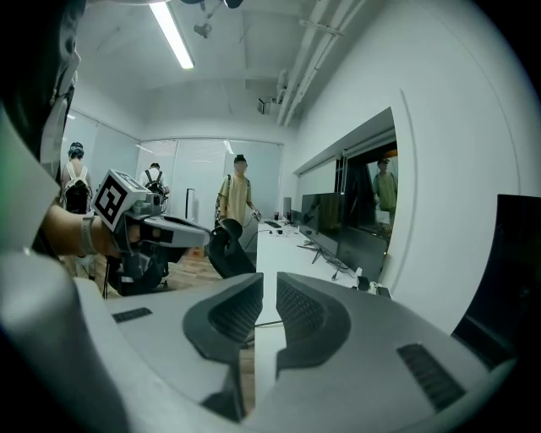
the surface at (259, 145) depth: 2.43 m.
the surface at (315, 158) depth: 1.63 m.
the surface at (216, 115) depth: 2.18 m.
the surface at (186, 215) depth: 2.07 m.
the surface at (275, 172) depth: 2.54 m.
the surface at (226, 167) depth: 2.39 m.
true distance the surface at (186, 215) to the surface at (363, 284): 2.54 m.
